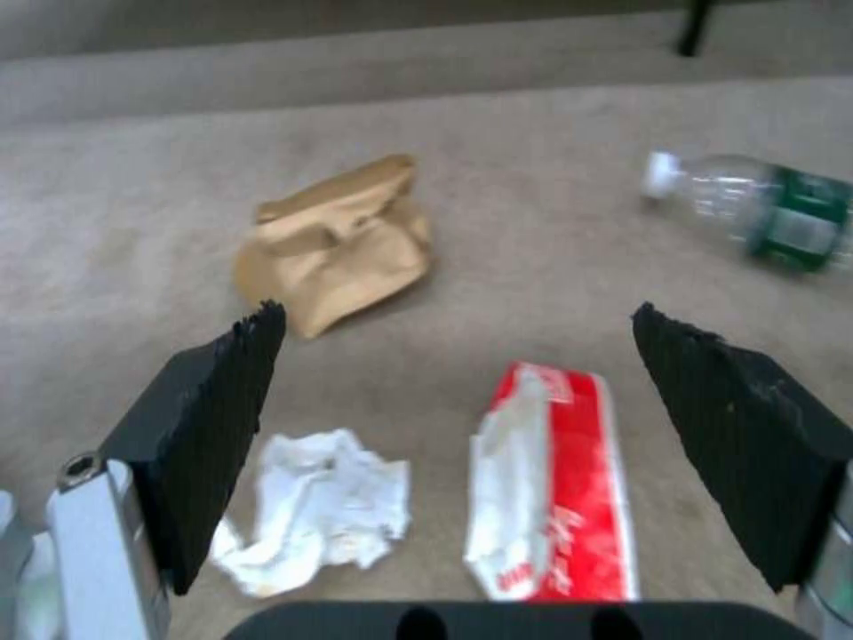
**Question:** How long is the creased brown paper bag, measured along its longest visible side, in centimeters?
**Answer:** about 16.7 centimeters

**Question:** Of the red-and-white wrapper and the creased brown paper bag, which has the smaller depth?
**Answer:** the red-and-white wrapper

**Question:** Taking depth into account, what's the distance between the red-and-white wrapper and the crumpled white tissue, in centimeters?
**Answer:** about 16.0 centimeters

